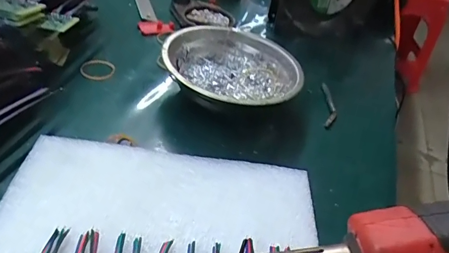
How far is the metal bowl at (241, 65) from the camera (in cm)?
37.4
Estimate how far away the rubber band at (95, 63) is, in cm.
39.8
